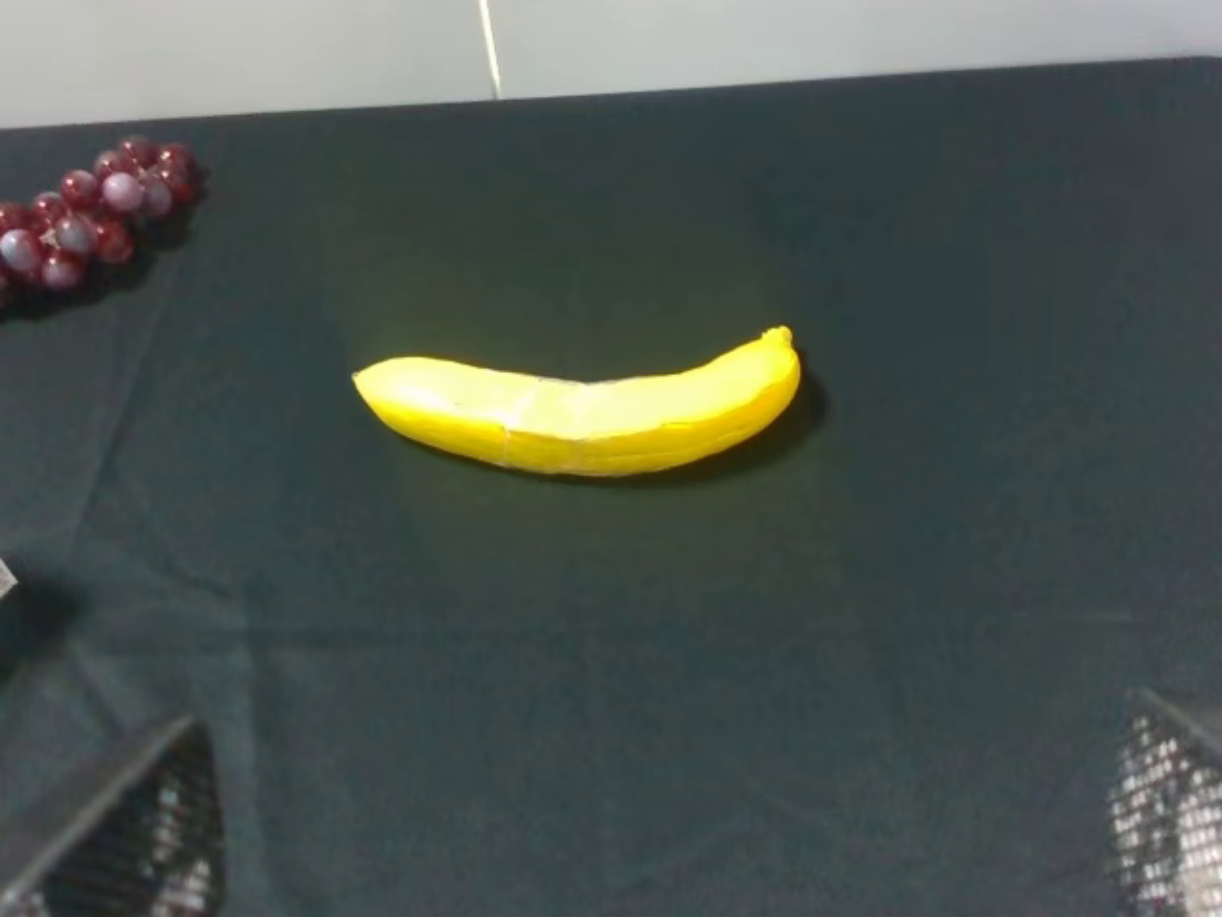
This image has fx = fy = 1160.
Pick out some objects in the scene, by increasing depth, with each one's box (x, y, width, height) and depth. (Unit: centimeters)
yellow banana: [353, 327, 449, 149]; 45.7 cm
red grape bunch: [0, 136, 197, 168]; 55.3 cm

